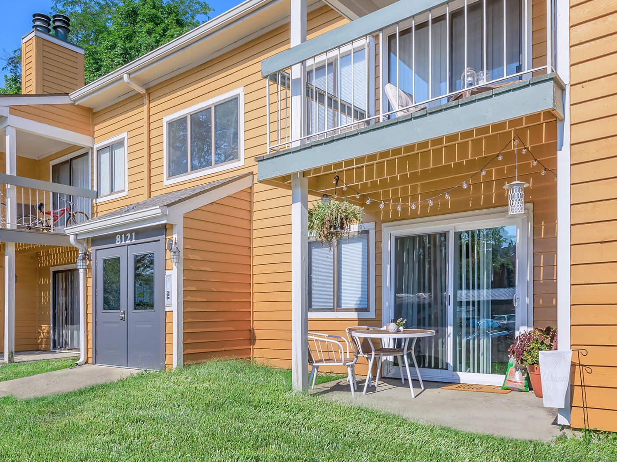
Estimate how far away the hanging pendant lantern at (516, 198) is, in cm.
459.0
